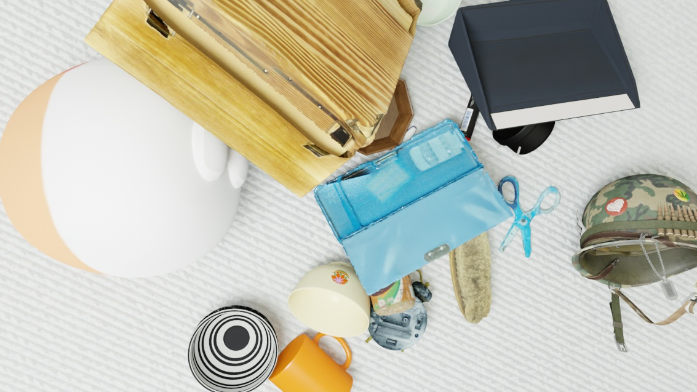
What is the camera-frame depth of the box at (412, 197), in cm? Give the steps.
Edge pixels: (340, 243), (482, 164)
True size parallel to the image plane: about 22.6 cm
Size in the image = sqrt((482 - 340)^2 + (243 - 164)^2) = 162 px
Focal length: about 560 px
Depth = focal length * true size / size in the image = 560 * 22.6 / 162 = 78.1 cm
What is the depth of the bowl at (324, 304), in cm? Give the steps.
Edge pixels: (287, 299), (370, 299)
True size parallel to the image plane: about 11.7 cm
Size in the image = 370 - 287 = 83 px
Depth = focal length * true size / size in the image = 560 * 11.7 / 83 = 78.9 cm
